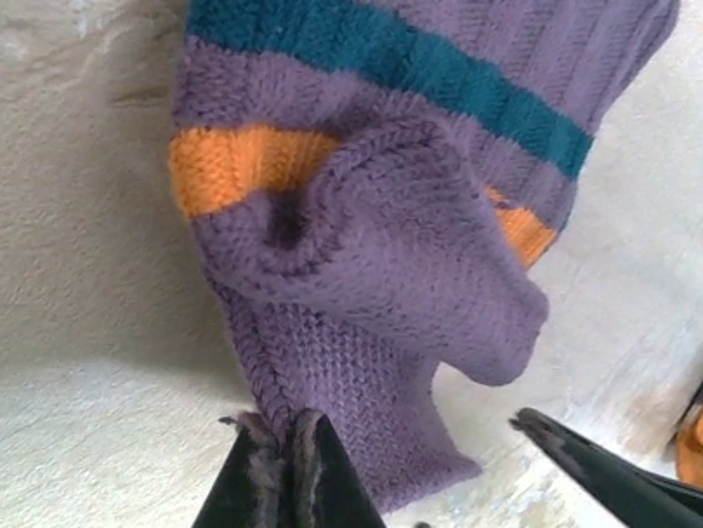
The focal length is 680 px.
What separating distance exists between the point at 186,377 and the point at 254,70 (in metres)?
0.056

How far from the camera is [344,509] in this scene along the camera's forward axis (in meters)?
0.067

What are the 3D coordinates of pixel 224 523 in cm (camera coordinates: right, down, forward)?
(-1.2, 2.4, 6.3)

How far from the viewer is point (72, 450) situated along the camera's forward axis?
0.101 meters

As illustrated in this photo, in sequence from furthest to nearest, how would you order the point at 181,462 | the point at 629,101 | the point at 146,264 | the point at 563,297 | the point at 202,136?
the point at 563,297
the point at 629,101
the point at 181,462
the point at 146,264
the point at 202,136

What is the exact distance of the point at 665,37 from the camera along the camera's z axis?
0.142 meters

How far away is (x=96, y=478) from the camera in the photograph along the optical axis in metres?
0.108

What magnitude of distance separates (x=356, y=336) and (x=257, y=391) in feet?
0.058

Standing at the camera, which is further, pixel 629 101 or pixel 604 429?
pixel 604 429

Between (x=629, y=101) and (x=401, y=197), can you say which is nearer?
(x=401, y=197)

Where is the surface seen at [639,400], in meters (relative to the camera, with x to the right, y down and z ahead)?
(0.116, 0.055, 0.293)

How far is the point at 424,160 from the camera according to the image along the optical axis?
0.305ft

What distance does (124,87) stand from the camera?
0.078 meters

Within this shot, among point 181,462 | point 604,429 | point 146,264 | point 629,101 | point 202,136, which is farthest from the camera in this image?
point 604,429

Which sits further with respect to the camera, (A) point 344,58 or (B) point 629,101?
(B) point 629,101

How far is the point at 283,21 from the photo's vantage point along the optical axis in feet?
0.245

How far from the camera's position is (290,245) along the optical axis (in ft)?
0.269

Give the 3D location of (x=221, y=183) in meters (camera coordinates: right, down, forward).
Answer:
(-0.015, -0.009, 0.074)

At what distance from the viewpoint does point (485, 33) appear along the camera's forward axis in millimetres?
102

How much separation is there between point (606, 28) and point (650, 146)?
65 millimetres

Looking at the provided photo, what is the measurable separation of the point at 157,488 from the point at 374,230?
0.216ft

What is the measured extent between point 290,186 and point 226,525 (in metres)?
0.041
